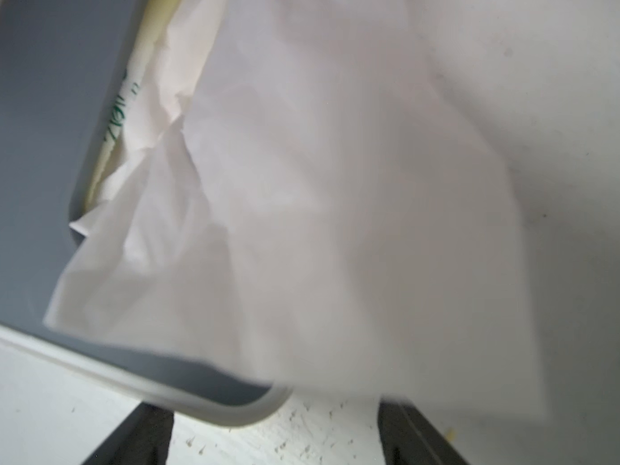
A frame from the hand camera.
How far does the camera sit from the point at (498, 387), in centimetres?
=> ~14.8 cm
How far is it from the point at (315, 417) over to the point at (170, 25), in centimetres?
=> ~17.3 cm
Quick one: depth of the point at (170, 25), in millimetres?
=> ~120 mm
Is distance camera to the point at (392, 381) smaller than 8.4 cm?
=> nope
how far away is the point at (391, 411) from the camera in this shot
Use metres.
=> ~0.091 m
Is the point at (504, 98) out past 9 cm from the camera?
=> yep
